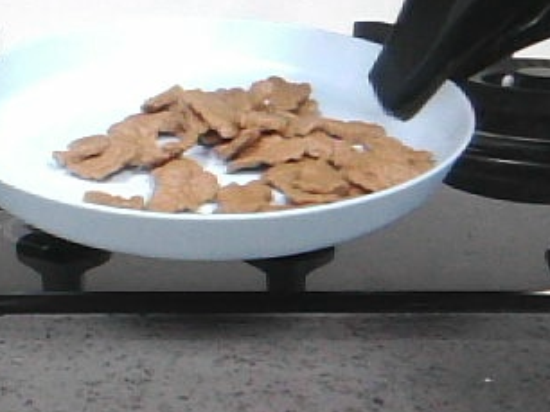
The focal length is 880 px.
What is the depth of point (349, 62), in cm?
36.8
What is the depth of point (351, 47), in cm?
36.7
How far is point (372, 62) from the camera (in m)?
0.36
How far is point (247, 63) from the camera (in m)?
0.39
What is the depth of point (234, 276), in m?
0.86
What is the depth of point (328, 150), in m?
0.30
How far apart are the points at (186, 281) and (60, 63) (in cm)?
50.3
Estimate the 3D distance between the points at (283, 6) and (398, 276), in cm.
27.4
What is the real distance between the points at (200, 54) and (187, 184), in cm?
13.4
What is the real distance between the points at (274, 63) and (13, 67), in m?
0.11
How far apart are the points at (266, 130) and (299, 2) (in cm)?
51.2
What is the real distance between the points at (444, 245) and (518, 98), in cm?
37.8
